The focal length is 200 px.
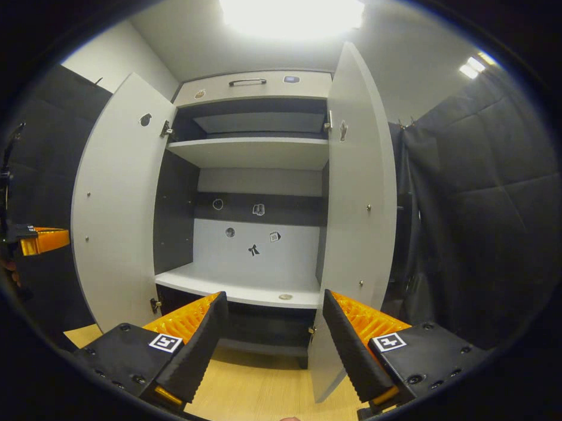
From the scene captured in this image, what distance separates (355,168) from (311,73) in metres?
0.164

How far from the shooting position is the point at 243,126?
241 mm

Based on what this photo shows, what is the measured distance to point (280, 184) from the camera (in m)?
0.268

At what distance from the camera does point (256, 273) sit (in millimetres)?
264

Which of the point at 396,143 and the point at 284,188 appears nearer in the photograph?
the point at 284,188

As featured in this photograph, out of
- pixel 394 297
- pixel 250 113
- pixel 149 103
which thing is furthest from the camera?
pixel 394 297

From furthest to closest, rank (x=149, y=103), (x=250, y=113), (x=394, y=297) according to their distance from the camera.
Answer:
(x=394, y=297) > (x=250, y=113) > (x=149, y=103)

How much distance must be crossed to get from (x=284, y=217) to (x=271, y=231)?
2.9 cm

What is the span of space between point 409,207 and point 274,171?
301 mm

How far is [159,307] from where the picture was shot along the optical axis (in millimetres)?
166

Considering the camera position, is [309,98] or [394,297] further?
[394,297]

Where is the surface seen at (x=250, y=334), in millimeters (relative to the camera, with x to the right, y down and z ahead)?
(-40, 188, 204)

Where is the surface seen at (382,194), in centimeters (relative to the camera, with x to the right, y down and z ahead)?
(3.9, -0.7, 6.6)

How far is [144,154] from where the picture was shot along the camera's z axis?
14.4cm

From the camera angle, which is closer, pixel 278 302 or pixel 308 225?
pixel 278 302

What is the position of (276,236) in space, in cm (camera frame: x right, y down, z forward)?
(-0.6, 4.2, 26.6)

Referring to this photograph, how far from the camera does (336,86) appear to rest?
125mm

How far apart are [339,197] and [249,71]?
19.3cm

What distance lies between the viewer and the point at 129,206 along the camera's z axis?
0.445 ft

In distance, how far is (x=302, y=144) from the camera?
0.173m

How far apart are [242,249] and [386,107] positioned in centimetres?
53.2

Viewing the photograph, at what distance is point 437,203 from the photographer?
0.268 m

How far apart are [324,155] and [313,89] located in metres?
0.086
